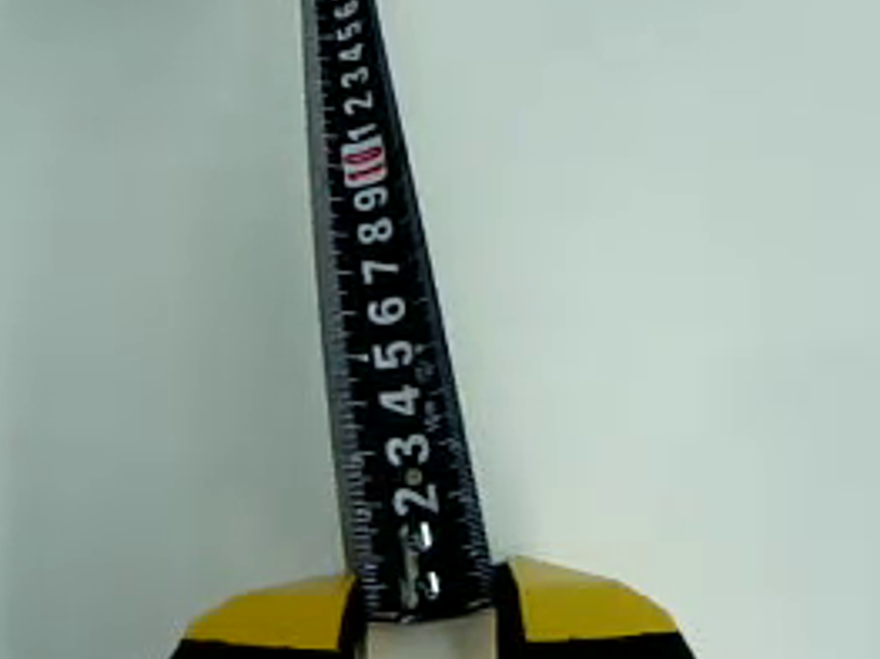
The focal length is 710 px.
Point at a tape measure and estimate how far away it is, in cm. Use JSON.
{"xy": [406, 490], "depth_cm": 11.9}
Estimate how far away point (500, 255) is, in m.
0.165
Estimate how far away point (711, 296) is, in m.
0.155
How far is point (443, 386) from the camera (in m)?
0.132
